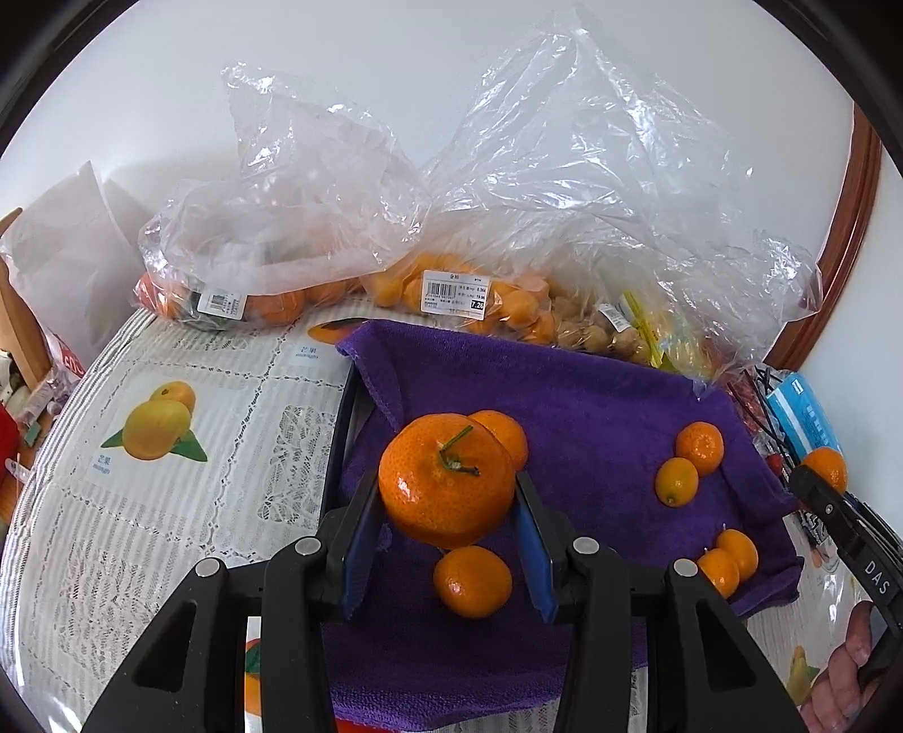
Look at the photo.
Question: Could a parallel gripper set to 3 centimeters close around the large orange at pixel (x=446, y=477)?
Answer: no

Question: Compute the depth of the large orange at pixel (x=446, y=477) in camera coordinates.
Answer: about 9.5 centimeters

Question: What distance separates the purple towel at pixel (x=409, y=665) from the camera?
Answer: about 11.3 centimeters

